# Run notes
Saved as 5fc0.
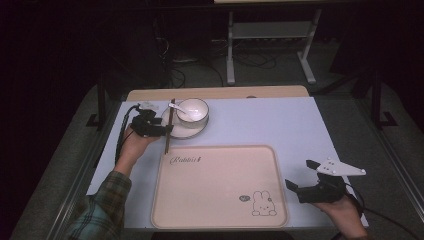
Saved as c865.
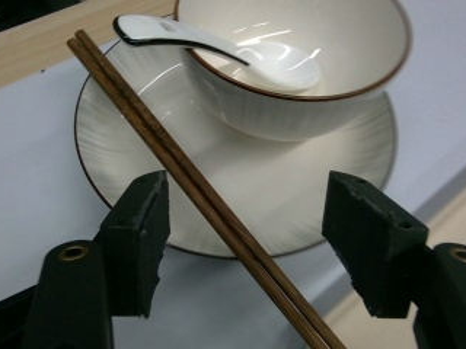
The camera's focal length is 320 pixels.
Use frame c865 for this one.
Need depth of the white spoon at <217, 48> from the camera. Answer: 14.7 cm
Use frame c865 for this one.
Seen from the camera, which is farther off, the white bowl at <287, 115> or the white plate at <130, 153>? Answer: the white plate
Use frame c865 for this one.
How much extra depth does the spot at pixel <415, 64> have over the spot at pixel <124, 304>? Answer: 18.2 cm
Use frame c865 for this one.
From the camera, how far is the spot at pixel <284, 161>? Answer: 19.1 cm
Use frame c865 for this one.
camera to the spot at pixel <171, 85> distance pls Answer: 21.2 cm
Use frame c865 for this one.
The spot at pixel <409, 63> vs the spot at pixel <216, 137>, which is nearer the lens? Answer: the spot at pixel <216, 137>
